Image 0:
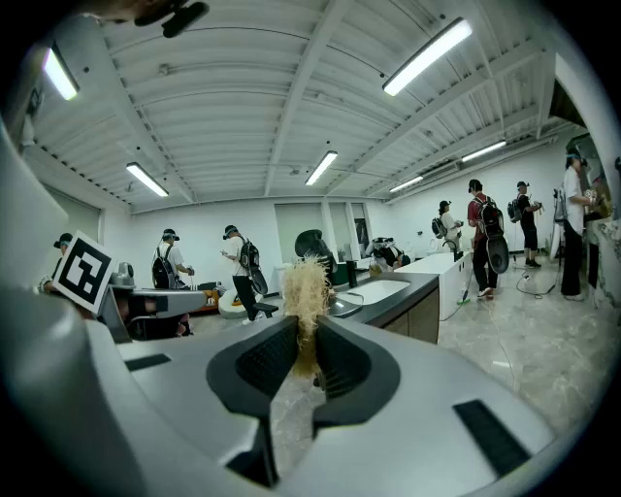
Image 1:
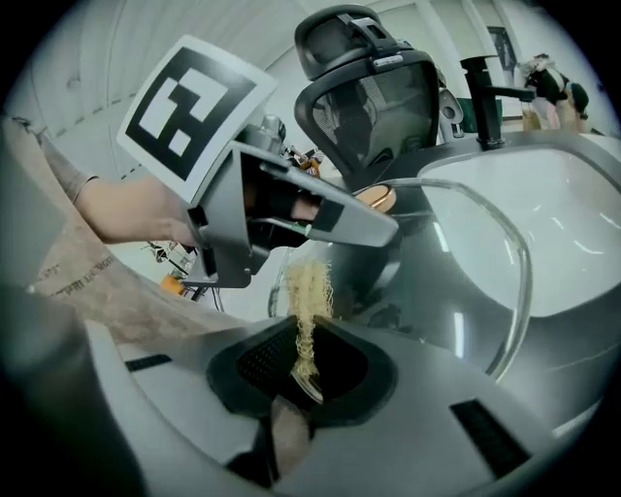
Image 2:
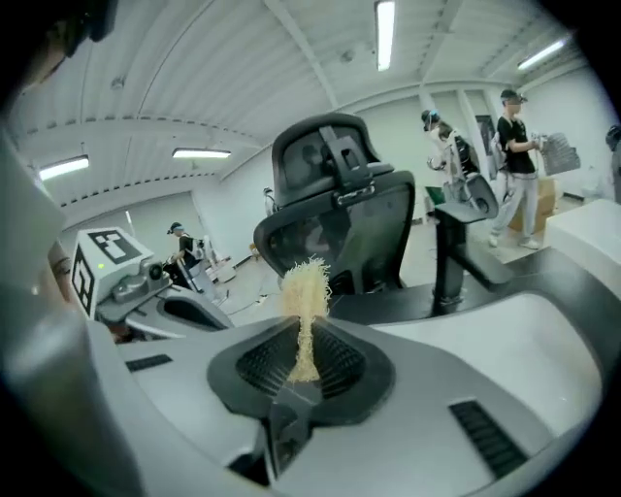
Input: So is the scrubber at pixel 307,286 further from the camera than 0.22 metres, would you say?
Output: no
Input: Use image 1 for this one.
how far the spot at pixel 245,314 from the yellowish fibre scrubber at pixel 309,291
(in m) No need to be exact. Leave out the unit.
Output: 1.8
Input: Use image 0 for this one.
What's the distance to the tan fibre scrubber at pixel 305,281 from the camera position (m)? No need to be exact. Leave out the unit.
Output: 0.1
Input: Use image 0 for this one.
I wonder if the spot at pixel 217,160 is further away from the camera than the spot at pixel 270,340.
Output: yes
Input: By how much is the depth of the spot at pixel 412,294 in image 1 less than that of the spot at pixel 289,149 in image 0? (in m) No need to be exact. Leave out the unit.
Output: 2.3
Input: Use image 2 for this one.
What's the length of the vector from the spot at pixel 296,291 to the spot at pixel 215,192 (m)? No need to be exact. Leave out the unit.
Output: 4.8
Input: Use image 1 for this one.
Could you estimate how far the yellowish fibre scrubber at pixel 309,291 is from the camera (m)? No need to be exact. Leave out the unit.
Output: 0.1
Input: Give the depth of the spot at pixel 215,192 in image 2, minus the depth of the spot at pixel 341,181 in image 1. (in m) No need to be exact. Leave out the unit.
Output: 3.4
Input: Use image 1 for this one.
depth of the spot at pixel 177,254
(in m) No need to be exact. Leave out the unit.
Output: 2.5
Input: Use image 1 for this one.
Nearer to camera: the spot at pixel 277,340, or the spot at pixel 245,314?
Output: spot at pixel 277,340
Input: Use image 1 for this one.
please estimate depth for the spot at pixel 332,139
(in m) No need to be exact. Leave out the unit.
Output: 0.3
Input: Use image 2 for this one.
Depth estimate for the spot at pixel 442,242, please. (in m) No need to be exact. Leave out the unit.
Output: 0.2
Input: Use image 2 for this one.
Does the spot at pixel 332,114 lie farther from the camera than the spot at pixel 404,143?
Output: no
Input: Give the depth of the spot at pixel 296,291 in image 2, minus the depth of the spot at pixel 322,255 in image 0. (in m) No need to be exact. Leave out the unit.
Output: -0.9
